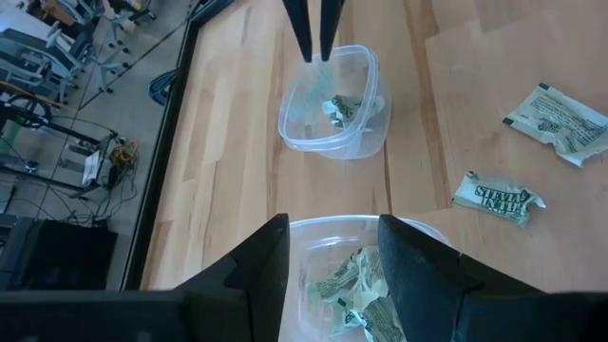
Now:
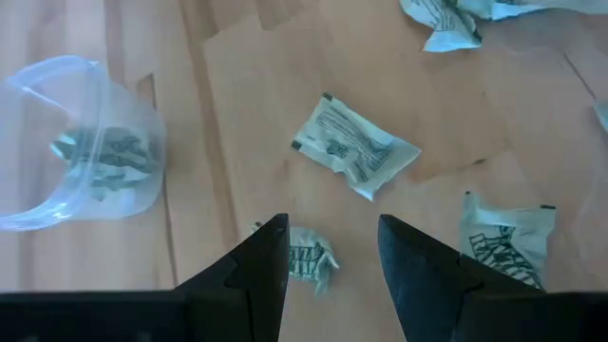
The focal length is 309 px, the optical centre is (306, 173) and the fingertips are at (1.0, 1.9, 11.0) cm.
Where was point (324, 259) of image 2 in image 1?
[532, 200]
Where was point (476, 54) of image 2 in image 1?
out of view
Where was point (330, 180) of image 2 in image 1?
[538, 149]
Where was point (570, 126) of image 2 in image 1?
out of view
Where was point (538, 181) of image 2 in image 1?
out of view
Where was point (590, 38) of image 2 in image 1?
out of view
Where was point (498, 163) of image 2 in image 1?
out of view
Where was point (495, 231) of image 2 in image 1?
out of view
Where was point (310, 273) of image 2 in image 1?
[513, 211]
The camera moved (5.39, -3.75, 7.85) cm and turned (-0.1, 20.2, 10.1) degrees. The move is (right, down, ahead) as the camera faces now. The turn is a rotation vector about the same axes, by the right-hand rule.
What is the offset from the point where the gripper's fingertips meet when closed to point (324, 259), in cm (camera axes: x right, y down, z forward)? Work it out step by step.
Match in image 1: (532, 200)
Lens distortion: small
With the camera's turn undone = (532, 200) rotated by (0.1, -20.2, -10.1) degrees = (396, 170)
Shift in y = 170 - 259 = -89 px
Pixels from centre = 170 - 173 = -3 px
Depth = (focal length × move down - pixels from centre × move ahead) / shift = (309 × (-3.75) - (-3) × 7.85) / (-89) = (-1158.75 - (-23.55)) / (-89) = -1135.2 / (-89) = 12.8 cm
Right of the camera = (x - centre x) × depth / focal length = (324 - 306) × 12.8 / 309 = 0.7 cm
Down from the camera = (y - centre y) × depth / focal length = (259 - 173) × 12.8 / 309 = 3.6 cm
Offset = (right, down, depth) - fingertips = (0.7, 3.6, 12.8) - (1.0, 1.9, 11.0) = (-0.3, 1.7, 1.8) cm
Is that point where the fingertips would close? no
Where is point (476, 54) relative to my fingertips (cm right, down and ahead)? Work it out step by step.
Match in image 1: out of view, so can't triangulate
Depth ≈ 13.8 cm
Right of the camera = (x - centre x) × depth / focal length = (476 - 306) × 13.8 / 309 = 7.6 cm
Down from the camera = (y - centre y) × depth / focal length = (54 - 173) × 13.8 / 309 = -5.3 cm
Offset = (right, down, depth) - fingertips = (7.6, -5.3, 13.8) - (1.0, 1.9, 11.0) = (6.6, -7.2, 2.8) cm
Is that point where the fingertips would close? no
